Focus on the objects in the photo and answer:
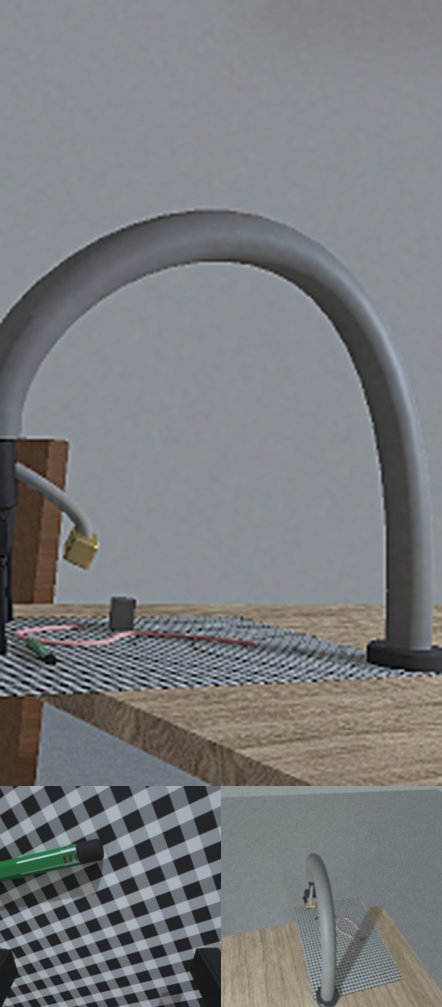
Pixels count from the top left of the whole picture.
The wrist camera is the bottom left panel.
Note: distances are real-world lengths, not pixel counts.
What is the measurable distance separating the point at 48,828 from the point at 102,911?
5.1cm

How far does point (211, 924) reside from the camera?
104 mm

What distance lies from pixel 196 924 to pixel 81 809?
0.269 feet

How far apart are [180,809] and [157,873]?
30 millimetres

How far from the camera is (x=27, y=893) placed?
0.11 m

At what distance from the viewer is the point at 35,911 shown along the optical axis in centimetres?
11.5

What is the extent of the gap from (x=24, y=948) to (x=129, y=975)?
6.9 cm

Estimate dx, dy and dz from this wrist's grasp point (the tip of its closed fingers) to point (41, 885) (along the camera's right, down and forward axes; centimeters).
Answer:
(-3.6, -3.5, 2.0)

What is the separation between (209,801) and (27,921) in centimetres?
11.3

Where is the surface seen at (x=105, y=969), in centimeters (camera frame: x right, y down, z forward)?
(-0.3, 4.6, 12.3)

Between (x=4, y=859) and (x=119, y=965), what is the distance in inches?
3.57

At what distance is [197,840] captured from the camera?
91 millimetres

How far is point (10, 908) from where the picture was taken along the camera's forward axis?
0.12 m

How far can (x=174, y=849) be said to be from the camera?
0.307 feet

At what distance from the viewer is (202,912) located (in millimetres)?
102

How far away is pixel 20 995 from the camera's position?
0.463ft

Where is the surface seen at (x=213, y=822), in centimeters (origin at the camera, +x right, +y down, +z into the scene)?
(4.5, -3.2, 8.8)

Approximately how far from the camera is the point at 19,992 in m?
0.14

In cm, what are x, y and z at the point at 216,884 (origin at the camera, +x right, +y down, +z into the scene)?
(5.1, -0.6, 9.6)
